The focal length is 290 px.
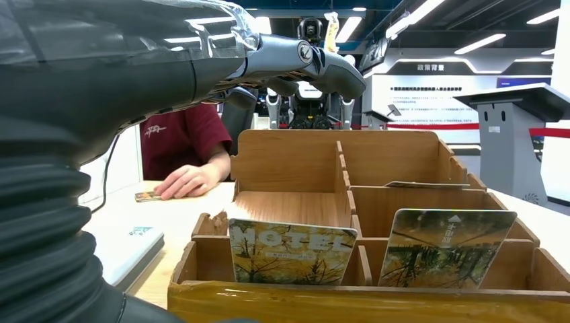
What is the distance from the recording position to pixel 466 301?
0.127 meters

